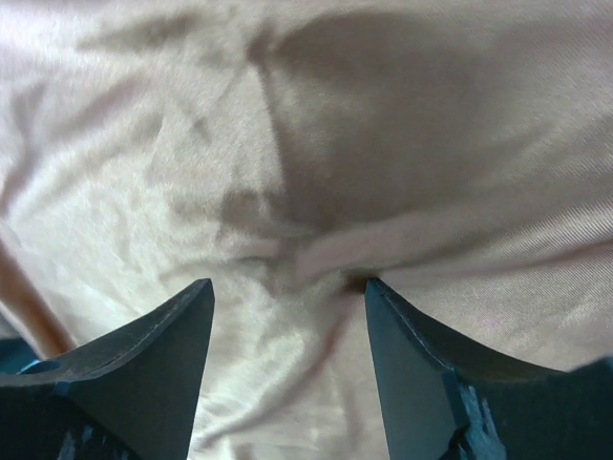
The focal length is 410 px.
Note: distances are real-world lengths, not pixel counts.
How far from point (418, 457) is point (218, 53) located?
0.109 metres

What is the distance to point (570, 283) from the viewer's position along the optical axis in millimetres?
121

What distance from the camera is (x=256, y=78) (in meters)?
0.113

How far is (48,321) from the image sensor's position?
26.0 centimetres

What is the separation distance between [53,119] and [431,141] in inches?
5.21

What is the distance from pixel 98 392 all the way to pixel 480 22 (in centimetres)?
10.3

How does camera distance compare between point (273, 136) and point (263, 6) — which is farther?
point (273, 136)

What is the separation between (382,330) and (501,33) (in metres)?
0.079

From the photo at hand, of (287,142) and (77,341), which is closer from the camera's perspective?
(287,142)

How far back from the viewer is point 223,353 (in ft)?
0.705

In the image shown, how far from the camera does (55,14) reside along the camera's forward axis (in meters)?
0.120

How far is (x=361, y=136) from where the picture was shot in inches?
4.47

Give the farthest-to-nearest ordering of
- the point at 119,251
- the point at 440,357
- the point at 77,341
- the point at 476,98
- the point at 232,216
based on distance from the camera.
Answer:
the point at 77,341 > the point at 119,251 > the point at 232,216 > the point at 476,98 > the point at 440,357

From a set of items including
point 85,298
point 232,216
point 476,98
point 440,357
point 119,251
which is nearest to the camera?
point 440,357

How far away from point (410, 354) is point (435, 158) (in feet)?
0.175

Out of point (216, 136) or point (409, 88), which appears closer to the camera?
point (409, 88)

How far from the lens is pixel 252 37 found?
106mm

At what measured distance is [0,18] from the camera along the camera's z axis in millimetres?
128

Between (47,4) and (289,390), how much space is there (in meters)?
0.191

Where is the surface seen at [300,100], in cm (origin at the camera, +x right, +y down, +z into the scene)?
(-0.2, -3.5, 11.3)

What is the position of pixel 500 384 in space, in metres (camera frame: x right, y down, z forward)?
(0.022, 0.018, 0.046)

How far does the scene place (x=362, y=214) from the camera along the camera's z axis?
0.130 metres

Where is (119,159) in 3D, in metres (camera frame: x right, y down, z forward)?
(-0.069, -0.026, 0.150)
